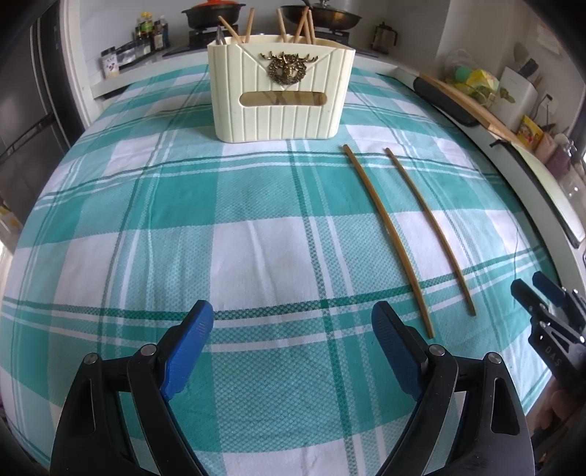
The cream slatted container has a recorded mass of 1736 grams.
<question>Tell me the distance from the viewpoint to the spot at (x=213, y=287). [cm]</question>
<answer>roughly 15.4 cm</answer>
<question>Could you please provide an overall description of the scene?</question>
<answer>The photograph shows a table covered with a teal and white checked cloth, on which two slender brown sticks lie beside each other and a cream slatted container holds several more. Black gripper jaws with blue tips are visible at the bottom, and another similar gripper appears at the right edge. Dark pans and various kitchen items can be seen in the background.</answer>
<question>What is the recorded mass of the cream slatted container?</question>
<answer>The recorded mass of the cream slatted container is 1736 grams.</answer>
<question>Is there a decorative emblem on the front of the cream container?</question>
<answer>Yes, there is.</answer>
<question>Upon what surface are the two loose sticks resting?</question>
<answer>They are resting on a table covered with a checked cloth.</answer>
